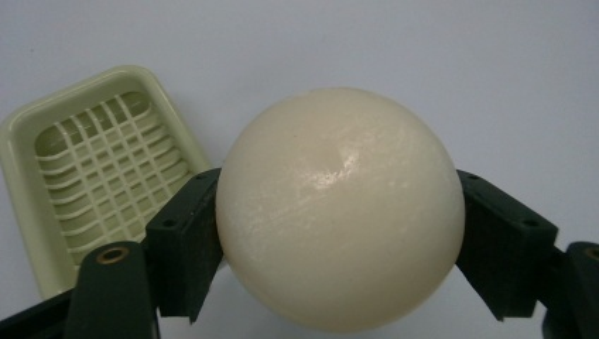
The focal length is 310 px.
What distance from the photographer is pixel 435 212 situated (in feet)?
0.22

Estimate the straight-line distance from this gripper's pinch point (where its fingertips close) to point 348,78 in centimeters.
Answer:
12.8

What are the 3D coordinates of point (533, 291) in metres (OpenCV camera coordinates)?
(0.052, 0.027, 0.068)

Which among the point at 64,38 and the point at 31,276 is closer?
the point at 31,276

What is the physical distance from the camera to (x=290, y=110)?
75 millimetres

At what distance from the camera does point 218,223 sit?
2.87 inches

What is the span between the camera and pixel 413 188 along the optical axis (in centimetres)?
6.6

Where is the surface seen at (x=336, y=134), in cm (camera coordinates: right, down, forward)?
(0.8, -0.8, 6.9)

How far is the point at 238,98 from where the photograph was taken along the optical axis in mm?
208

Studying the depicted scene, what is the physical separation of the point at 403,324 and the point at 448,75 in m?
0.17

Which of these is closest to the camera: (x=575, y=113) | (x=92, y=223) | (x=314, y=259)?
(x=314, y=259)

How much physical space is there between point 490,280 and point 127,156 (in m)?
0.18

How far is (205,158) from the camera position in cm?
15.4

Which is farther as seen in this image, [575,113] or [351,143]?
[575,113]

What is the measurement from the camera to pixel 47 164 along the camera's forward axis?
0.17 metres

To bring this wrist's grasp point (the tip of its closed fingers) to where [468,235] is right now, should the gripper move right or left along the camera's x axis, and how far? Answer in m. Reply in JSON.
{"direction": "right", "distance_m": 0.035}

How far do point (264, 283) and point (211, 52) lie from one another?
203 mm

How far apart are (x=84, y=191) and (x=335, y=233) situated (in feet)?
0.51

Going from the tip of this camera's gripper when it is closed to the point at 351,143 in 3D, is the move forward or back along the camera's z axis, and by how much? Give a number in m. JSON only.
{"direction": "back", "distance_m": 0.046}

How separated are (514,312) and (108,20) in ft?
0.98

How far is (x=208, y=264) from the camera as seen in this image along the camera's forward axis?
78 mm

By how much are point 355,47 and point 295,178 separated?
0.633 ft

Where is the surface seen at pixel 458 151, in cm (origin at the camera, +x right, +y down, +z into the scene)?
(10.0, -1.1, 19.3)

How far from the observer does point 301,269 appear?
0.06 m

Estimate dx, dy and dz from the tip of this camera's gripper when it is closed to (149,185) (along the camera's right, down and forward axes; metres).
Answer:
(-0.090, 0.001, 0.050)

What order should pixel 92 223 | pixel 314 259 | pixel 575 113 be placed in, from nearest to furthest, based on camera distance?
pixel 314 259 < pixel 92 223 < pixel 575 113

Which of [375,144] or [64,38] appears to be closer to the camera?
[375,144]
